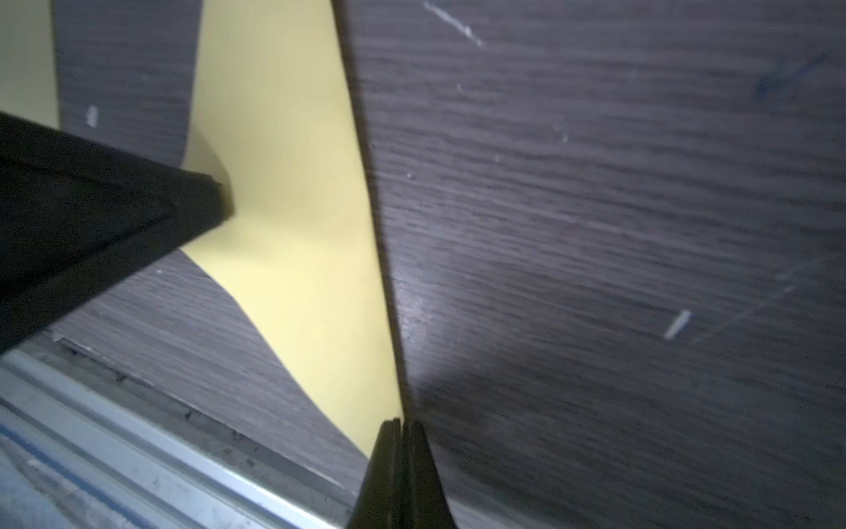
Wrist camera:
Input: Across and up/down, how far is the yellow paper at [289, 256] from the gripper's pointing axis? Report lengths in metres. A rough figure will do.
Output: The sideways and vertical offset from the gripper's axis to the yellow paper at [289, 256] is 0.04 m left and 0.04 m up.
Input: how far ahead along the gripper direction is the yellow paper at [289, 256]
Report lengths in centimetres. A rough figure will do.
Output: To be level with the yellow paper at [289, 256], the gripper must still advance 3 cm.
